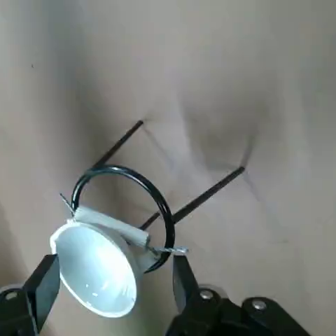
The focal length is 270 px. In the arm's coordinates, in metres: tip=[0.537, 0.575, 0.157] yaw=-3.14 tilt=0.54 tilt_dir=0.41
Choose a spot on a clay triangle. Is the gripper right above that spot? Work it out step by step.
Clay triangle: at (111, 223)
Where the gripper would land: (126, 254)
Gap right in the image ≈ -0.018 m
Gap up in the image ≈ 0.010 m
Image right, in the arm's axes = (cos(yaw), sin(yaw)) = (cos(-3.14), sin(-3.14)) = (-1.000, -0.002)
Image up, in the arm's axes = (-sin(yaw), cos(yaw)) = (0.002, -1.000)
Move = gap right × image right + gap up × image up = -0.018 × (-1.000, -0.002) + 0.010 × (0.002, -1.000) = (0.018, -0.010) m
New position = tip + move = (0.537, 0.575) + (0.018, -0.010) = (0.555, 0.565) m
Length of the move = √(0.018² + (-0.010)²) = 0.021 m
Lined up (within 0.02 m)? 0.021 ≥ 0.02, so no
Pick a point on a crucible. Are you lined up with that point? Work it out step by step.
Crucible: at (95, 271)
Where the gripper would land: (126, 254)
Gap right in the image ≈ -0.023 m
Gap up in the image ≈ -0.021 m
Image right, in the arm's axes = (cos(yaw), sin(yaw)) = (cos(-3.14), sin(-3.14)) = (-1.000, -0.002)
Image up, in the arm's axes = (-sin(yaw), cos(yaw)) = (0.002, -1.000)
Move = gap right × image right + gap up × image up = -0.023 × (-1.000, -0.002) + (-0.021) × (0.002, -1.000) = (0.023, 0.021) m
New position = tip + move = (0.537, 0.575) + (0.023, 0.021) = (0.560, 0.596) m
Length of the move = √(0.023² + 0.021²) = 0.031 m
Lined up (within 0.02 m)? 0.031 ≥ 0.02, so no
